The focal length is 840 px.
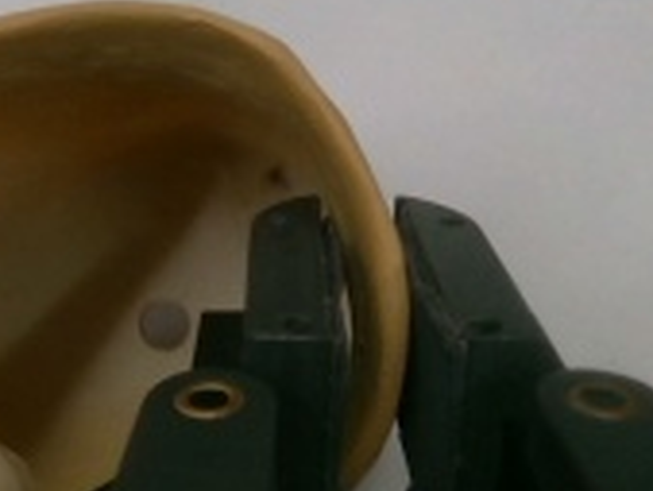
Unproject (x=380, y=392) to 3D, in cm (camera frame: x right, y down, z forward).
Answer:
(0.6, 1.6, 9.1)

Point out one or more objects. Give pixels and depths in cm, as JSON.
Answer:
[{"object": "tan bowl-shaped toy", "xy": [36, 237], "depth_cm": 15.4}]

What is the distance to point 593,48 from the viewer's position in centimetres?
19.7

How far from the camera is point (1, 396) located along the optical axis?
15.5 cm

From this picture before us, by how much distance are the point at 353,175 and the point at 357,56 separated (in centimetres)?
11.0

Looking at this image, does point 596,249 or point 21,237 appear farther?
point 596,249

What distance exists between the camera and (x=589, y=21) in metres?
0.20

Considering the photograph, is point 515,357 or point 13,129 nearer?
point 515,357

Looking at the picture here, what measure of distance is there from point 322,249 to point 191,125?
0.05 meters

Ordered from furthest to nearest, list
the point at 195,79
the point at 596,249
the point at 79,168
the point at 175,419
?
the point at 596,249 → the point at 79,168 → the point at 195,79 → the point at 175,419

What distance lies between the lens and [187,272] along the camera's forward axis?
16.2cm

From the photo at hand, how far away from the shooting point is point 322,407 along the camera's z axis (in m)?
0.08

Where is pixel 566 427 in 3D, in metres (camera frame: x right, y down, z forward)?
(0.019, 0.015, 0.070)

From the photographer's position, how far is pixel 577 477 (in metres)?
0.07

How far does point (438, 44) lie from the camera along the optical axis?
200 mm

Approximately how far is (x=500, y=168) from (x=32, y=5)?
125 mm

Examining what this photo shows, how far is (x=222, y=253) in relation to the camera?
0.16 m
